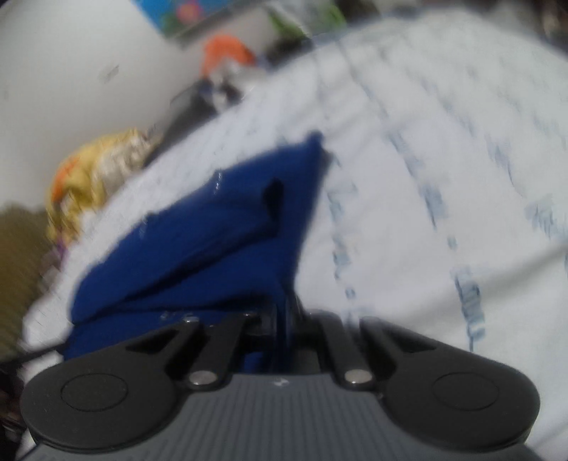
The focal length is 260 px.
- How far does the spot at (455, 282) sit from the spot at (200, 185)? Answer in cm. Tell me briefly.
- 34.3 centimetres
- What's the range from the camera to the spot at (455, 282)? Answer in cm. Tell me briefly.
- Looks like 11.6 centimetres.
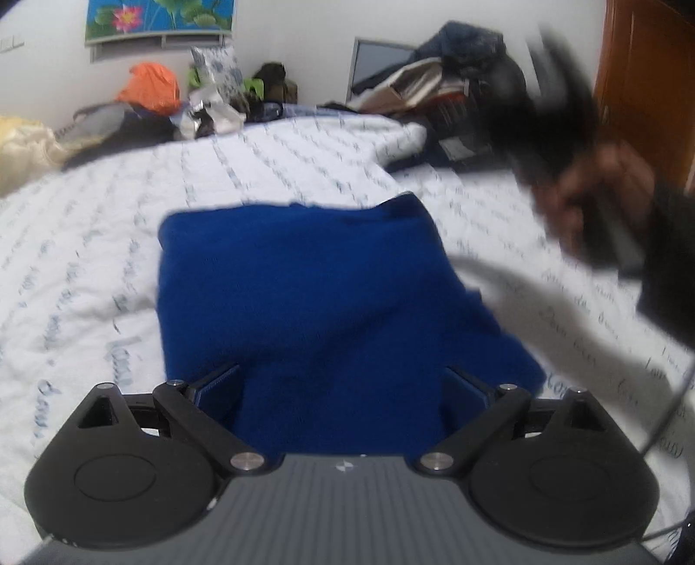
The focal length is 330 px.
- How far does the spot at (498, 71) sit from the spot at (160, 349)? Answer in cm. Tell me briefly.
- 195.9 centimetres
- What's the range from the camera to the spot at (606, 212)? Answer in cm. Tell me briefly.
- Looks like 14.4 centimetres.
